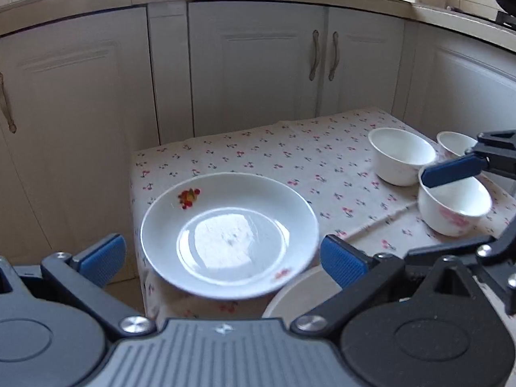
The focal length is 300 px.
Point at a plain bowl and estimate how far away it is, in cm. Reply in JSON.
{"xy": [455, 143], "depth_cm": 41.8}
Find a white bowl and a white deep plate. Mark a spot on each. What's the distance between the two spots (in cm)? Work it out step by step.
White bowl: at (402, 152), depth ≈ 42.1 cm
White deep plate: at (247, 233), depth ≈ 32.6 cm
Offset in the image plane ≈ 27.8 cm
Depth offset = 42.1 − 32.6 = 9.5 cm
Straight-line distance = √(offset in the image plane² + depth offset²) = √(27.8² + 9.5²) = 29.4 cm
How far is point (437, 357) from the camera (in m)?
0.040
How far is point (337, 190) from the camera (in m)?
0.386
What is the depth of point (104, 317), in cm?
6.2
